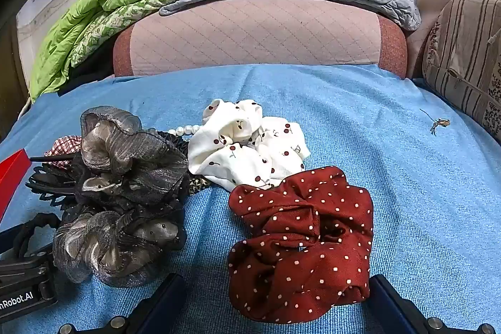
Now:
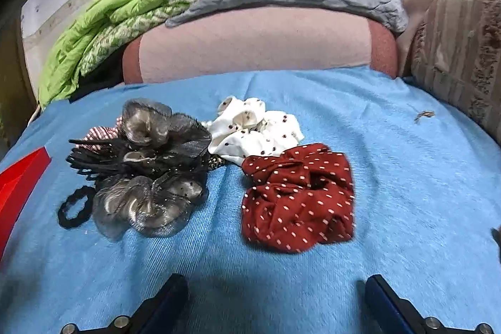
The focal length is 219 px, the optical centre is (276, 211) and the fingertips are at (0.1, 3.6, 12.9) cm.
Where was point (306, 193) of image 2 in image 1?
[315, 253]
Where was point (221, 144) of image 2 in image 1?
[205, 162]
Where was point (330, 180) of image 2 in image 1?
[346, 227]
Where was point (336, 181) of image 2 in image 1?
[354, 228]
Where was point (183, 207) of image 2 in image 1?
[153, 256]
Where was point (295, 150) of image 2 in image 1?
[301, 178]
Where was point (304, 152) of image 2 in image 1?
[312, 180]
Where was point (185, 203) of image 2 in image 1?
[156, 251]
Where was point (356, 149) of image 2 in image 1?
[372, 170]
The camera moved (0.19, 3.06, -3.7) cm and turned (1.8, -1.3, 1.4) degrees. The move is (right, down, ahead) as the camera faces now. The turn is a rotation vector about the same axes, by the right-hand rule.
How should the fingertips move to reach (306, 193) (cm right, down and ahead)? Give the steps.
In image 1: (315, 253)
Lens distortion: small
With the camera's turn undone = (315, 253) rotated by (-1.8, 1.3, -1.4) degrees = (322, 259)
Parallax in y = 259 - 193 = 66 px
Pixels from centre = 259 - 211 = 48 px
Depth = (focal length · move down - pixels from centre · move ahead) / parallax = (219 · 3.06 - 48 · (-3.7)) / 66 = (670.14 - (-177.6)) / 66 = 847.74 / 66 = 12.8 cm
Right of the camera = (x - centre x) · depth / focal length = (306 - 276) · 12.8 / 219 = 1.8 cm
Down from the camera = (y - centre y) · depth / focal length = (193 - 211) · 12.8 / 219 = -1.1 cm
Offset = (right, down, depth) - fingertips = (1.8, -1.1, 12.8) - (0.1, 3.6, 12.9) = (1.7, -4.7, -0.1) cm
Would the fingertips close on that exact spot? no
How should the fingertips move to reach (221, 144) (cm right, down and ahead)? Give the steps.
In image 1: (205, 162)
Lens distortion: too large to triangulate
Depth ≈ 17.5 cm
Right of the camera ≈ -4.7 cm
Down from the camera ≈ -5.7 cm
Offset = (right, down, depth) - fingertips = (-4.7, -5.7, 17.5) - (0.1, 3.6, 12.9) = (-4.8, -9.3, 4.6) cm
Would the fingertips close on that exact spot? no
